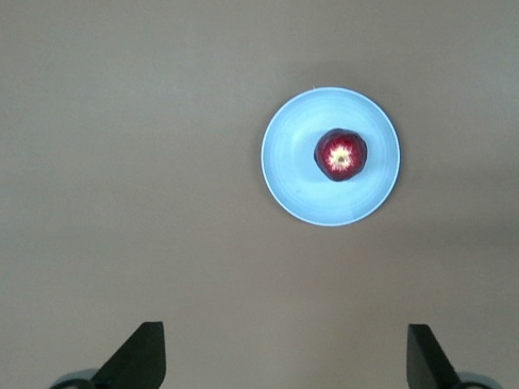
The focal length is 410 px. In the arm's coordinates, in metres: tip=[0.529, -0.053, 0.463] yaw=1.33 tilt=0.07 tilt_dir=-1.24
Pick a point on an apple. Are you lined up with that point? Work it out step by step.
Apple: at (340, 155)
Where the gripper would land: (324, 195)
Gap right in the picture ≈ 0.024 m
Gap up in the picture ≈ 0.062 m
Picture right, in the arm's axes = (cos(yaw), sin(yaw)) = (cos(1.33), sin(1.33)) = (0.238, 0.971)
Picture up, in the arm's axes = (-sin(yaw), cos(yaw)) = (-0.971, 0.238)
Move = gap right × picture right + gap up × picture up = 0.024 × (0.238, 0.971) + 0.062 × (-0.971, 0.238) = (-0.054, 0.038) m
Goal = tip + move = (0.529, -0.053) + (-0.054, 0.038) = (0.475, -0.015) m
Distance to move = √((-0.054)² + 0.038²) = 0.066 m
Lined up (within 0.02 m)? 0.066 ≥ 0.02, so no
